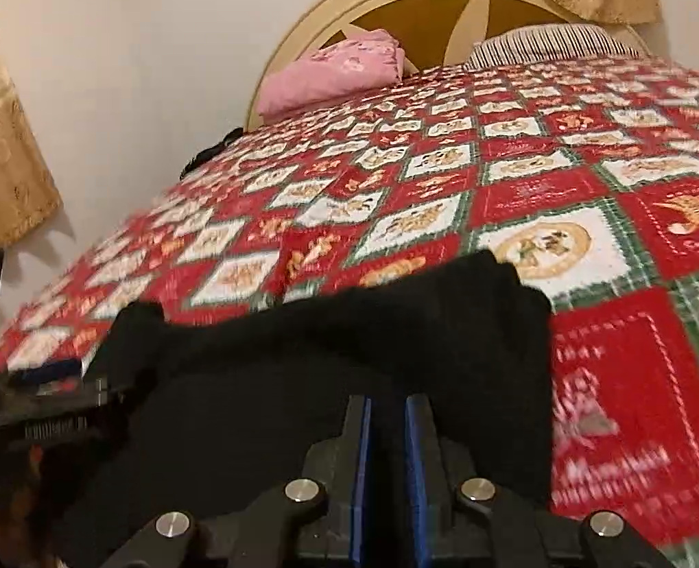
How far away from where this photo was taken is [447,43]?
154.1 cm

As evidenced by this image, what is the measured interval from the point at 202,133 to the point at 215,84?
0.942 ft

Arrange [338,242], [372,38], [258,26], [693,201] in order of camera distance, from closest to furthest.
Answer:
1. [693,201]
2. [338,242]
3. [372,38]
4. [258,26]

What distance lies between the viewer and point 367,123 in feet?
2.86

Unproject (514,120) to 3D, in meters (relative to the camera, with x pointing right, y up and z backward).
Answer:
(0.226, 0.231, -0.528)

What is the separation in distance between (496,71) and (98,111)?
1774 millimetres

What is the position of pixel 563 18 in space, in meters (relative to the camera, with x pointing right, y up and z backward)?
(0.843, 1.101, -1.315)

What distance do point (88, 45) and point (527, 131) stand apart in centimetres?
215.1

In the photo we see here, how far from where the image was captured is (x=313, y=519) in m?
0.07

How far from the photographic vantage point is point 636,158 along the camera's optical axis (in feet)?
0.85

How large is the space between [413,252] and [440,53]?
1.67 meters

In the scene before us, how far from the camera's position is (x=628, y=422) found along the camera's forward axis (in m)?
0.10

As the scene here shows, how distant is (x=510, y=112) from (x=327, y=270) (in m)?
0.46

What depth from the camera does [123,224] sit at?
2.902ft

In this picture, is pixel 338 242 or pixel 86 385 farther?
pixel 338 242

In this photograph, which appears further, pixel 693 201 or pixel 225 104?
pixel 225 104

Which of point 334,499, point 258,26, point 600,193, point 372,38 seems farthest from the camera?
point 258,26

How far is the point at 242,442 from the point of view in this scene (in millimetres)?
154

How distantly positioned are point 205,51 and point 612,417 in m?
2.34

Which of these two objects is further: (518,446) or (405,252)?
(405,252)

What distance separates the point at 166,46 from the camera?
6.286 feet

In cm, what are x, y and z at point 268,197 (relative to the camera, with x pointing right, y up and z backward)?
(-10.8, 11.4, -54.6)

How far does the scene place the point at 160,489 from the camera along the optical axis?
0.499 feet
